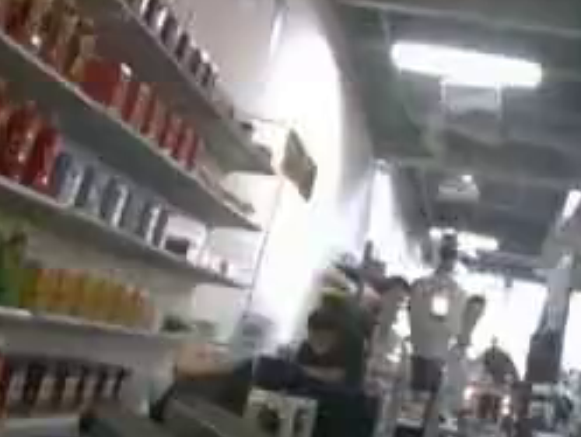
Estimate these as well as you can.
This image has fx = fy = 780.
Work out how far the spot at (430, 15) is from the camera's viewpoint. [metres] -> Looks like 5.953 metres.
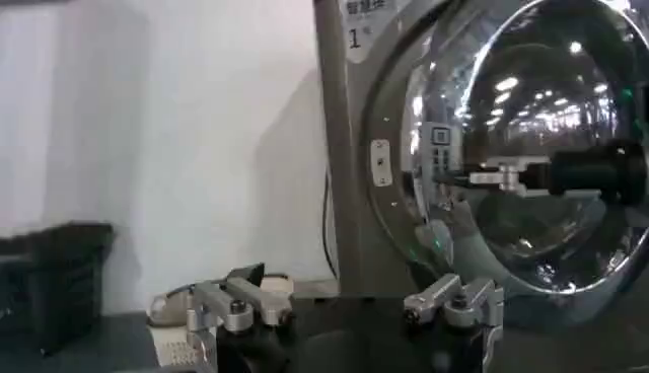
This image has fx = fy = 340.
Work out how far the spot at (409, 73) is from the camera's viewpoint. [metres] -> Looks like 0.591 metres.
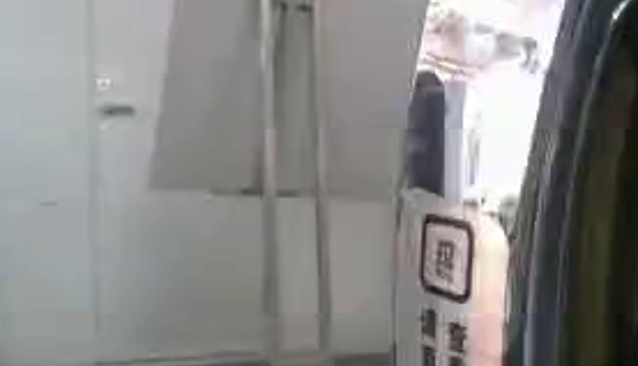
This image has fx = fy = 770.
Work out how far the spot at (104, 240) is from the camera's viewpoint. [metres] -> Looks like 3.177 metres.
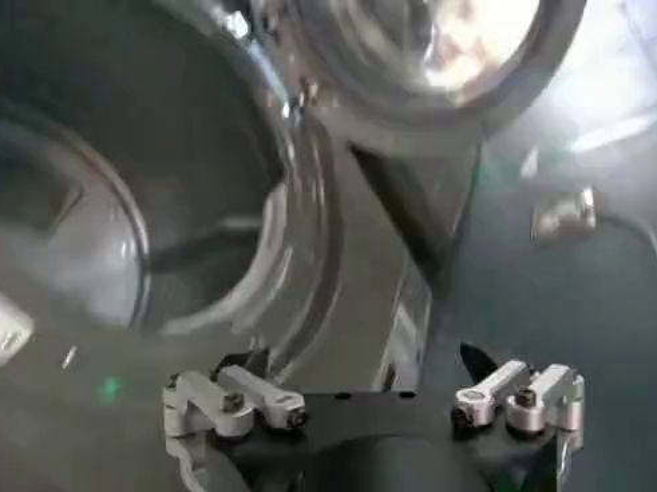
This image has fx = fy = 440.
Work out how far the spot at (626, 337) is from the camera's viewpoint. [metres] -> Looks like 0.580 metres.
